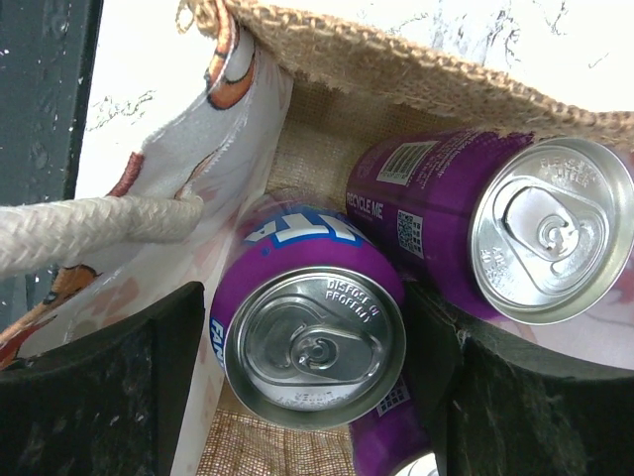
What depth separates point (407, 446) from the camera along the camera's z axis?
4.49 inches

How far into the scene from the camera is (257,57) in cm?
7.5

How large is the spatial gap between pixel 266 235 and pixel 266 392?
4.7 cm

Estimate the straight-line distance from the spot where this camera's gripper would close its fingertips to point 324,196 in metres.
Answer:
0.072

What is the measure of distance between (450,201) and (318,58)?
0.057 m

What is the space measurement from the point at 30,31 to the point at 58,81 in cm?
2.5

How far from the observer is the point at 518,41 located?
0.203 metres

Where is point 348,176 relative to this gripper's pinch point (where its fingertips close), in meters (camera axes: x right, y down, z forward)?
(0.023, -0.053, 0.063)

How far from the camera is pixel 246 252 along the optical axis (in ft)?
0.392

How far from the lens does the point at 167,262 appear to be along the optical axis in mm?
136

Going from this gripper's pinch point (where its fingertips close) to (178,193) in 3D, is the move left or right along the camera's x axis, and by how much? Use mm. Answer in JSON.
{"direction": "left", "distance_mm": 24}

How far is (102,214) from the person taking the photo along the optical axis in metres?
0.061

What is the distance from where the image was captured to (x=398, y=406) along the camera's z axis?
124 mm

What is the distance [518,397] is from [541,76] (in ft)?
0.671

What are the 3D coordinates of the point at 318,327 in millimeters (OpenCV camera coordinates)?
(0, 24, 107)

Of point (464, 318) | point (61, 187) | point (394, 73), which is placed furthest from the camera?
point (61, 187)

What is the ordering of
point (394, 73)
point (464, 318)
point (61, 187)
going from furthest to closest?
point (61, 187) > point (464, 318) > point (394, 73)

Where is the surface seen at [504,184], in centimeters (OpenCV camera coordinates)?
(4.9, -1.4, 10.2)

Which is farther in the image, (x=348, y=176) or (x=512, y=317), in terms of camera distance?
(x=348, y=176)

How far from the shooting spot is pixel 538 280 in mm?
111

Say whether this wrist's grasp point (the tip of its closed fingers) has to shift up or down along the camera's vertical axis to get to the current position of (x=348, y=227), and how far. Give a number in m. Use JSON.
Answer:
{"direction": "up", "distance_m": 0.022}

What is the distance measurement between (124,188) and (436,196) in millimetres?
81

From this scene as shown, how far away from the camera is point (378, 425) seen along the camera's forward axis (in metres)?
0.124

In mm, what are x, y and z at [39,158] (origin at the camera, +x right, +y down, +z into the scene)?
(-149, -43, 205)

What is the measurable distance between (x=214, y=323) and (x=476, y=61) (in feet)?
0.614

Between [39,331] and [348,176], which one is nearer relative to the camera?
[39,331]
